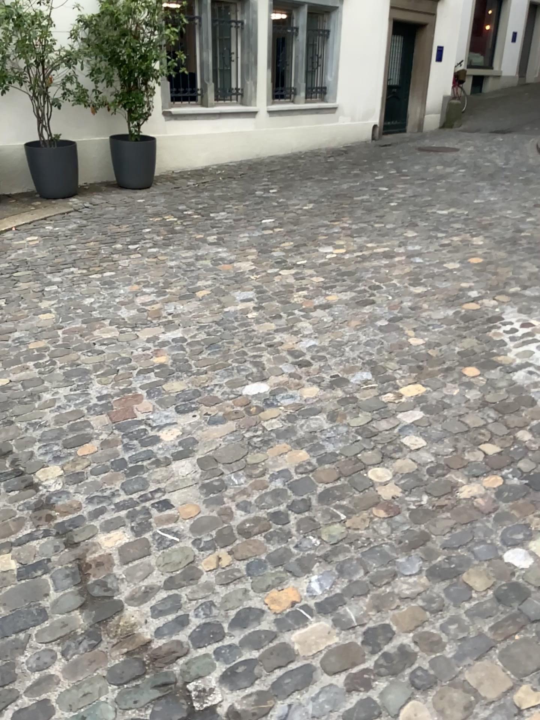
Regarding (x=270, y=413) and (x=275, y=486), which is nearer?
(x=275, y=486)

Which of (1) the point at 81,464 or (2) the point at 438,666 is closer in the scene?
(2) the point at 438,666

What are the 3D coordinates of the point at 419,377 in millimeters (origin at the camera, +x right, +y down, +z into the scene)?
(754, 124, 2994)

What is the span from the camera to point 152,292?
3959 millimetres

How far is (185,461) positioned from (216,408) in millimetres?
400

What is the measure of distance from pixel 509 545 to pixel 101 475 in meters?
1.50

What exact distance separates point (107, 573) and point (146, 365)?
1.38m

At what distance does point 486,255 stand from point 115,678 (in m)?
4.20

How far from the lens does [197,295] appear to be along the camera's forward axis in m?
3.94

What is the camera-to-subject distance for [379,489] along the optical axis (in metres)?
2.25

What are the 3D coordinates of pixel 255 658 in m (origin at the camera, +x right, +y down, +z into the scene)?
(-0.03, 0.83, 1.62)

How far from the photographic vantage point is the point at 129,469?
237cm

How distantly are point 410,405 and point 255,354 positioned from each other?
888 mm

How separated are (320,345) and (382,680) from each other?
1978mm

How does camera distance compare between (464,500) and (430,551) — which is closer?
(430,551)

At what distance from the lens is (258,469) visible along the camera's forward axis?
2.36 metres

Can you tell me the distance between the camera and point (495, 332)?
11.3 ft

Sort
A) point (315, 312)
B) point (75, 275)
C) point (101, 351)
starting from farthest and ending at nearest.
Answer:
point (75, 275) > point (315, 312) > point (101, 351)

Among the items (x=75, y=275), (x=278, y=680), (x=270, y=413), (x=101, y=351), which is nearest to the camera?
(x=278, y=680)

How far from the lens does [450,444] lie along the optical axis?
2.49 m

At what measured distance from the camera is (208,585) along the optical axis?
1.86 meters

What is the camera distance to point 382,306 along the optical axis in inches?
150

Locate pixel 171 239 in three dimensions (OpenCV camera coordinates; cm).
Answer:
(-80, -93, 493)
